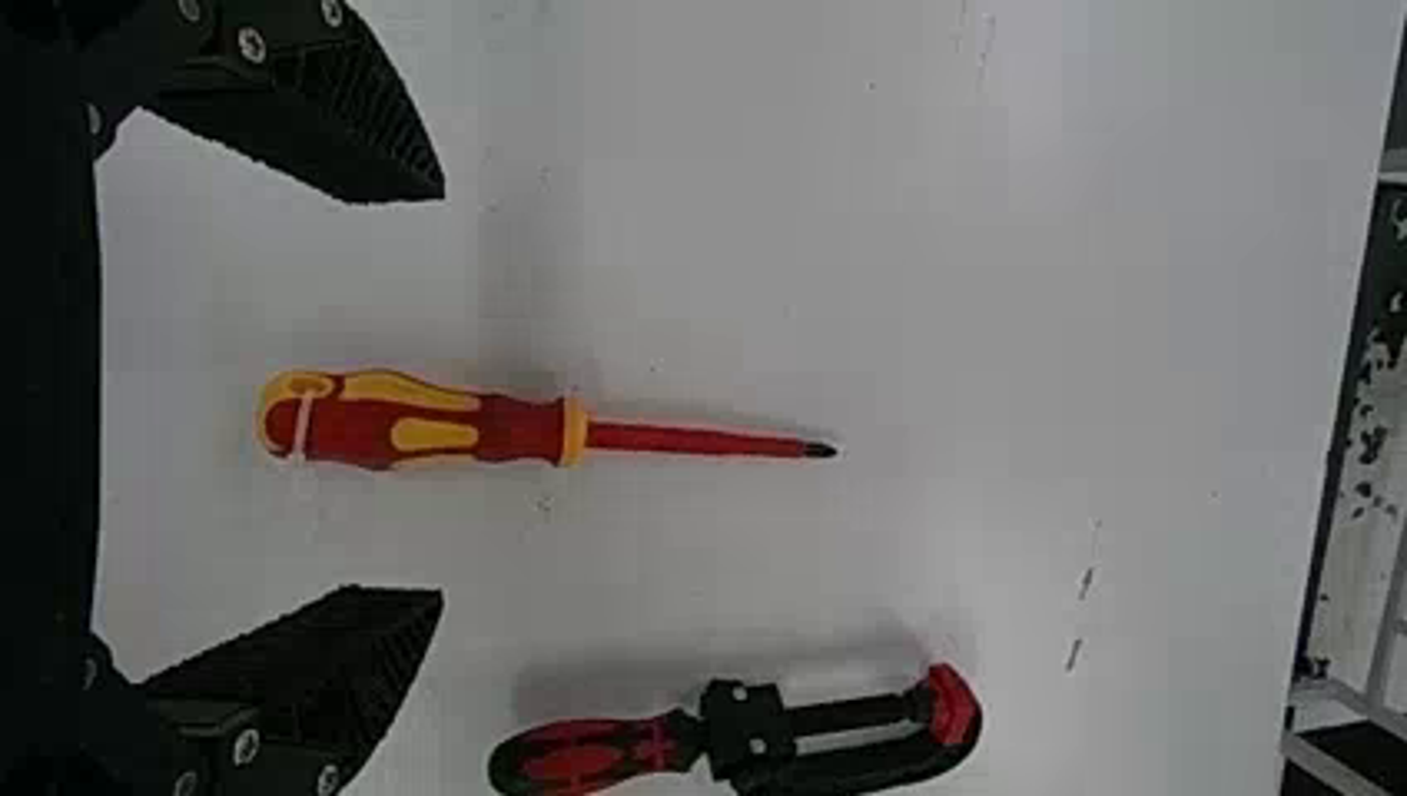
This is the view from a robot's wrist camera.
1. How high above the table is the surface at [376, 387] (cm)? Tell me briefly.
It's 2.3 cm up.
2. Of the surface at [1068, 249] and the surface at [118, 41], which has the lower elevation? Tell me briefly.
It's the surface at [1068, 249].
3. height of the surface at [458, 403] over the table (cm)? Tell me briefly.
Its height is 2.0 cm.
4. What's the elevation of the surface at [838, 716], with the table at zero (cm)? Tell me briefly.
Its height is 2.6 cm.
